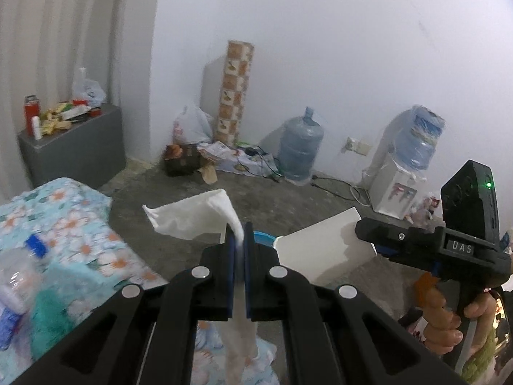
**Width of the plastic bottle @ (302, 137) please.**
9.8 inches

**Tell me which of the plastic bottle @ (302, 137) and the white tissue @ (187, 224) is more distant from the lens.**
The plastic bottle

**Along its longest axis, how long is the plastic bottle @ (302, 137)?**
19.1 inches

